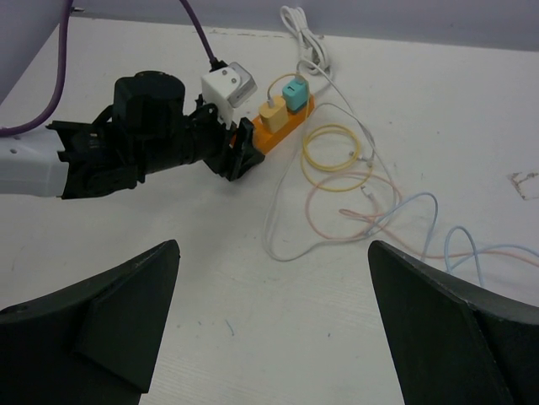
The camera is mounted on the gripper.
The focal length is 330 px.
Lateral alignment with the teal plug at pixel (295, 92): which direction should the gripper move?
right

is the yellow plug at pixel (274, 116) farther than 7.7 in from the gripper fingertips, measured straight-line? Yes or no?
Yes

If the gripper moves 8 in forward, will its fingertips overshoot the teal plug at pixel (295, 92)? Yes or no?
No

